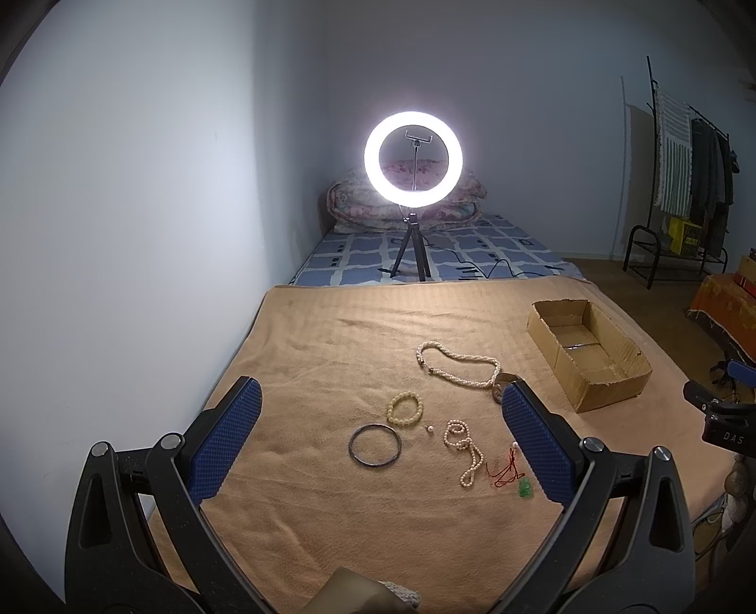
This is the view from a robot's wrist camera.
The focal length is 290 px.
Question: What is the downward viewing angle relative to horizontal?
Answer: 29°.

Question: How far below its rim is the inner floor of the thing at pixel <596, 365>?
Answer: 5.8 cm.

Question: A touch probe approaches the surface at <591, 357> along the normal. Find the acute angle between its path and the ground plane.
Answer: 90°.

